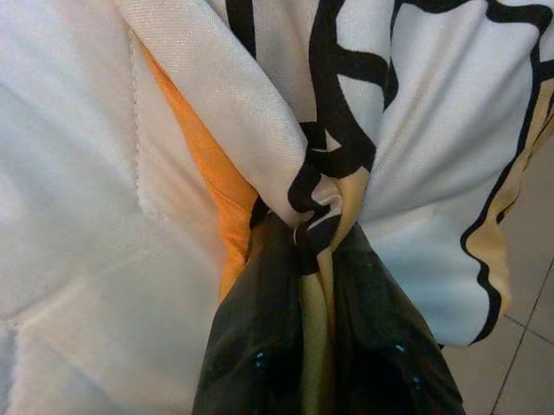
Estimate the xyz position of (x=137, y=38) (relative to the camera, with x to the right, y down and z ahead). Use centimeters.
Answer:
(-3.3, -4.0, 8.1)

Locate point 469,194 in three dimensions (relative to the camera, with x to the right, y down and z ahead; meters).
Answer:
(0.061, -0.005, 0.112)

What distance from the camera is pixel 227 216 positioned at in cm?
9.0

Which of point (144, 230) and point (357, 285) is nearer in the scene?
point (357, 285)

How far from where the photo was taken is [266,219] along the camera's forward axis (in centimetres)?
8.6

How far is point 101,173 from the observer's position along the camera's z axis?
88 mm

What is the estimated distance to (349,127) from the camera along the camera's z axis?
7.2 cm

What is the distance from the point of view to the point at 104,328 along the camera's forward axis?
83mm

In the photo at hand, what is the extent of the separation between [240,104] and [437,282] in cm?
8.2

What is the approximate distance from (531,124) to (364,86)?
0.243 feet

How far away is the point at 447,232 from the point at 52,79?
0.120m

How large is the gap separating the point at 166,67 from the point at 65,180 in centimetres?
3.8

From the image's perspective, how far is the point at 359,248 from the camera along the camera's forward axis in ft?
0.234

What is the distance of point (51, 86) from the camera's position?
85 millimetres

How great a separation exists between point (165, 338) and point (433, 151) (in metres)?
0.085

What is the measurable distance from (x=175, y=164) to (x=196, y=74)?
26 mm

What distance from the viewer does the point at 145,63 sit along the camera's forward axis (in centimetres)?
8.5

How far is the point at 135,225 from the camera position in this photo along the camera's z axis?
9.1 centimetres

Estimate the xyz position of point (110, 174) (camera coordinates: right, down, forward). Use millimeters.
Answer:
(-43, -9, 89)

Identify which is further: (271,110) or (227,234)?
(227,234)
